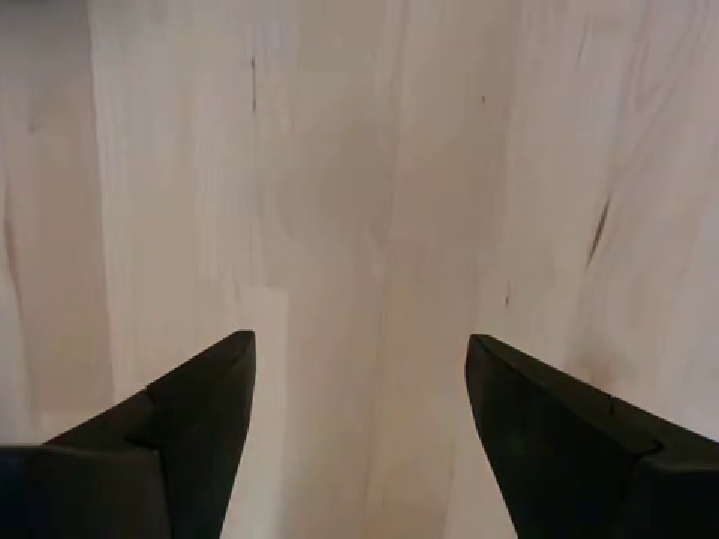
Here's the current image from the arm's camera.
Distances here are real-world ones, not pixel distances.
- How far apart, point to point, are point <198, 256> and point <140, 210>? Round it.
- 4 cm
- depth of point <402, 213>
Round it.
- 23 cm
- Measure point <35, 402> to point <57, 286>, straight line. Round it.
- 7 cm
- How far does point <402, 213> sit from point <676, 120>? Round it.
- 13 cm
